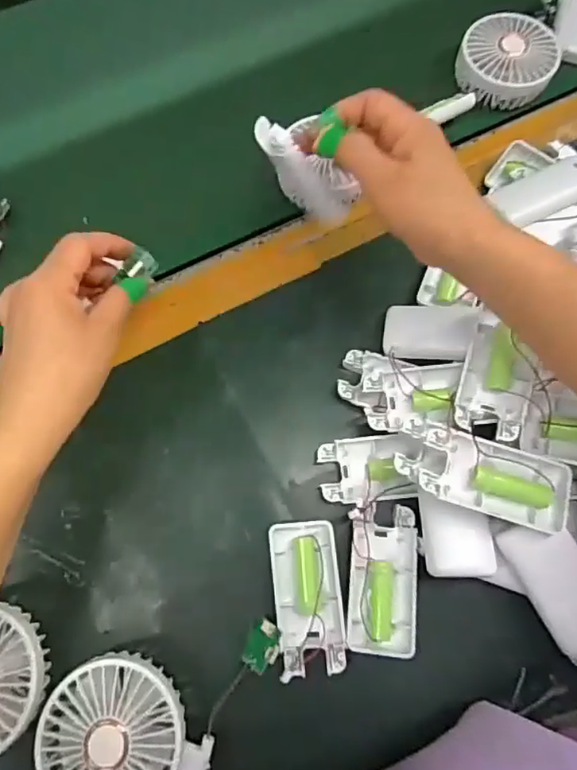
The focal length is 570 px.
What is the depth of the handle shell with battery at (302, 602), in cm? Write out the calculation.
Opposite edges: (290, 523), (304, 677)
True size ~ 10.8 cm
Size in the image = sqrt((304 - 290)**2 + (677 - 523)**2) = 155 px
Depth = focal length * true size / size in the image = 570 * 10.8 / 155 = 39.7 cm
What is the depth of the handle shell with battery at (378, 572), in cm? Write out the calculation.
Opposite edges: (397, 505), (392, 658)
True size ~ 10.7 cm
Size in the image = sqrt((397 - 392)**2 + (658 - 505)**2) = 153 px
Depth = focal length * true size / size in the image = 570 * 10.7 / 153 = 39.9 cm
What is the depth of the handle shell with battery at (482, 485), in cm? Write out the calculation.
Opposite edges: (394, 459), (568, 514)
True size ~ 12.1 cm
Size in the image = sqrt((568 - 394)**2 + (514 - 459)**2) = 182 px
Depth = focal length * true size / size in the image = 570 * 12.1 / 182 = 37.9 cm
